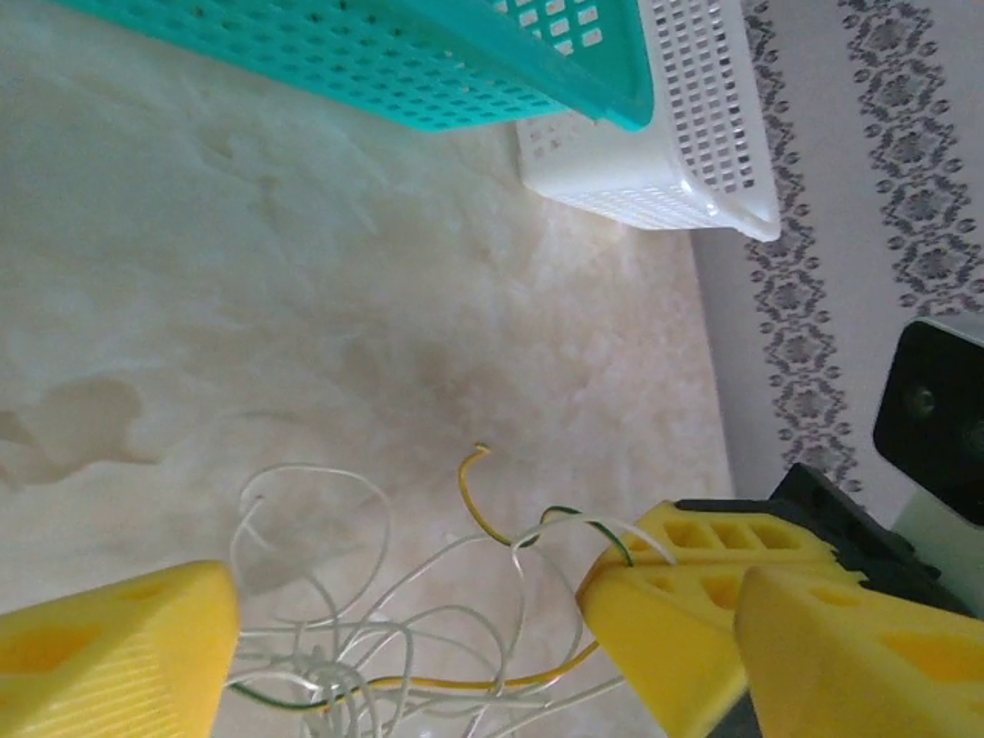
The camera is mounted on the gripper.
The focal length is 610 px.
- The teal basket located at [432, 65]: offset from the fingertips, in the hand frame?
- 1 in to the left, 3 in up and 7 in forward from the fingertips.
